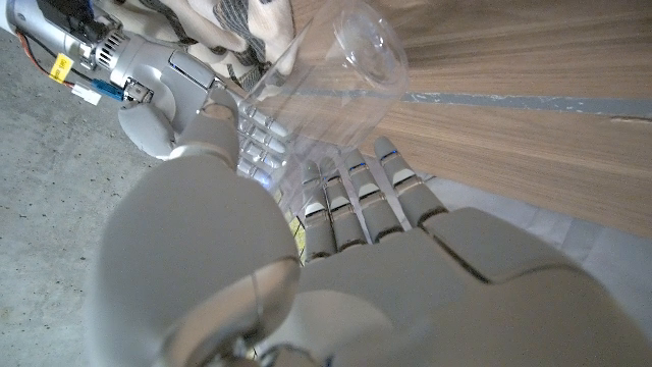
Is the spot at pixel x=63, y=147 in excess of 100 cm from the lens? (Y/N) N
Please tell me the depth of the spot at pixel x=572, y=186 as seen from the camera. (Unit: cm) Its depth is about 28.1 cm.
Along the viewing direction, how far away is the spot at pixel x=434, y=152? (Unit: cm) Its depth is about 39.1 cm.
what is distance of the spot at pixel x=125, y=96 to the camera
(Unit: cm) 25.5 cm from the camera.
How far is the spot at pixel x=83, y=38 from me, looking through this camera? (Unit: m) The depth is 0.218 m.
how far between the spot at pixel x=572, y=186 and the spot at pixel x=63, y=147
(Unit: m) Close to 0.951 m.
